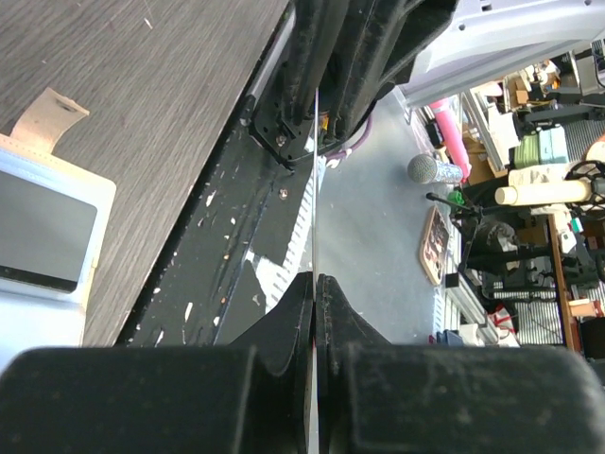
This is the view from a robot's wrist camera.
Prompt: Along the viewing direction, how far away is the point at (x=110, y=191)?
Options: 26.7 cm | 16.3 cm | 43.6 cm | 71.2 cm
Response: 26.7 cm

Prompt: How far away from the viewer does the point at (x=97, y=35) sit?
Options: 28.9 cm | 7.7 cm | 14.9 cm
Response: 28.9 cm

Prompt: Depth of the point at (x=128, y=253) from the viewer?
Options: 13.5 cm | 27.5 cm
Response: 27.5 cm

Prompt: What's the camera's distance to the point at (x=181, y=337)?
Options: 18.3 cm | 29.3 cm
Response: 29.3 cm

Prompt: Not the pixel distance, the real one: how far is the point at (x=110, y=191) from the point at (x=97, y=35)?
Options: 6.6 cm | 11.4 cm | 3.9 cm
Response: 11.4 cm

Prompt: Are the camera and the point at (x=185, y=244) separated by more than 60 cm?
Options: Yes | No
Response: No

